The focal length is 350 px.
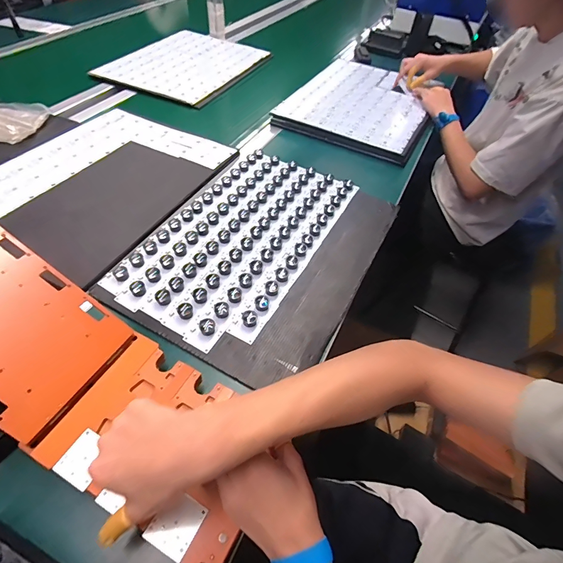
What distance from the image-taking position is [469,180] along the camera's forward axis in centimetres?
87.6

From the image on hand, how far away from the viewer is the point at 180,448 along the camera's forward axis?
0.287 metres

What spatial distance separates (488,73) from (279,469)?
128.2cm

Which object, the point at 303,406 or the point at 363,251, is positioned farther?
the point at 363,251

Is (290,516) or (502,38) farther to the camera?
(502,38)

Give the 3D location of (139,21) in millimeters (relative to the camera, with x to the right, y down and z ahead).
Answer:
(-877, -1605, 2170)

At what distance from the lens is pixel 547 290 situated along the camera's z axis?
1505 mm

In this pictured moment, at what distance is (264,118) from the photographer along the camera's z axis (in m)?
0.920

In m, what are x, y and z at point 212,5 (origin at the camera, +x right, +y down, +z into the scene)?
(-0.240, -0.953, 1.218)

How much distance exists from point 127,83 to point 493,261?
1.481m

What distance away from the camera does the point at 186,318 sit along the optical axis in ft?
1.719

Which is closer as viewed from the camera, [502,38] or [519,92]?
[519,92]

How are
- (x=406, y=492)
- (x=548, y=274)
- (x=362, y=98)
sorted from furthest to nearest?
(x=548, y=274) > (x=362, y=98) > (x=406, y=492)

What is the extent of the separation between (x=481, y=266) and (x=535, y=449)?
135.1cm

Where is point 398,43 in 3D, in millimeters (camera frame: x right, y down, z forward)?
(444, -903, 1333)

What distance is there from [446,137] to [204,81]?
71.0 cm

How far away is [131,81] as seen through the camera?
100.4 centimetres

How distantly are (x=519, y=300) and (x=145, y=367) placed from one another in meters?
1.563

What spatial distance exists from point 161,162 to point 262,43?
177.5 centimetres

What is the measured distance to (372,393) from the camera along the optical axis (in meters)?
0.337

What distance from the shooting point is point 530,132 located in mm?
742

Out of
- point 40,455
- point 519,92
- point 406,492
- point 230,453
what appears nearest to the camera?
point 230,453

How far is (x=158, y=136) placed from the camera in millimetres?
821
